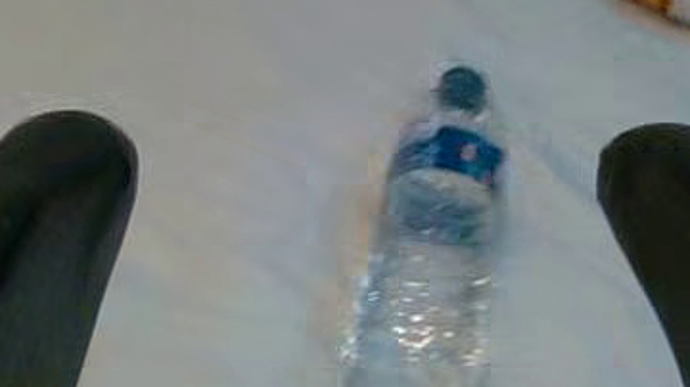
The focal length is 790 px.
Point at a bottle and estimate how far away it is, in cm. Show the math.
Pixel: (426, 244)
Opposite edges: (370, 239), (492, 250)
Size in the image = sqrt((492 - 370)**2 + (250 - 239)**2) = 122 px
True size ~ 6.1 cm
Depth = focal length * true size / size in the image = 790 * 6.1 / 122 = 39.5 cm
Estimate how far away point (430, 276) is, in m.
0.379
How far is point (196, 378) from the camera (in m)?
0.335
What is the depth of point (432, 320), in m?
0.360
